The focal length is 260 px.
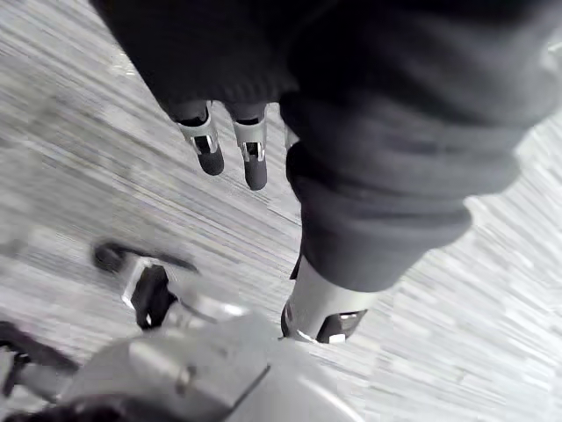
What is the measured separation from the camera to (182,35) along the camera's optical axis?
6.6 cm

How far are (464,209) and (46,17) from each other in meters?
0.709

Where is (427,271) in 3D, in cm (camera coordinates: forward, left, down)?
(80.5, -41.9, 14.6)

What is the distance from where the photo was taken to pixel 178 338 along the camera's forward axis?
0.364 ft

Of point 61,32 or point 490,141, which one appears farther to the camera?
point 61,32

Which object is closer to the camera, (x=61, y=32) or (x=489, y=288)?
(x=61, y=32)

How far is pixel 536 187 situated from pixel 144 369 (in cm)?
133.4

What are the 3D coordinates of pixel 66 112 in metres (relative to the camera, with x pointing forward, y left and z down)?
(0.478, 0.400, -0.198)

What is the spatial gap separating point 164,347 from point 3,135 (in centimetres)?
58.9

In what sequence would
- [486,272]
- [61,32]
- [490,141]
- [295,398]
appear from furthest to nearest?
[486,272] → [61,32] → [295,398] → [490,141]

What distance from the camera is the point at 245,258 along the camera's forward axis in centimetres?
60.3

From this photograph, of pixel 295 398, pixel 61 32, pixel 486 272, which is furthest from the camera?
pixel 486 272

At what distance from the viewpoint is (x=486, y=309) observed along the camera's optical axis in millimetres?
893

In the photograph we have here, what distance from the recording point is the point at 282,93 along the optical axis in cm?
7.3

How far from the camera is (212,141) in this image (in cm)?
18.8

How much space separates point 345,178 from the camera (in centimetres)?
6.7

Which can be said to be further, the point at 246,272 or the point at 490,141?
the point at 246,272

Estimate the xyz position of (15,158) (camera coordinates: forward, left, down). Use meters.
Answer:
(0.456, 0.471, -0.112)

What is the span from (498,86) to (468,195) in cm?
3.2

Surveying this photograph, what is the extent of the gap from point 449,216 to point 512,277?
1.156m

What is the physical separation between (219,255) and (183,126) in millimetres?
475

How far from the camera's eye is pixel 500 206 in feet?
2.996

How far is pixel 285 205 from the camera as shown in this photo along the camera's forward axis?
2.091 ft
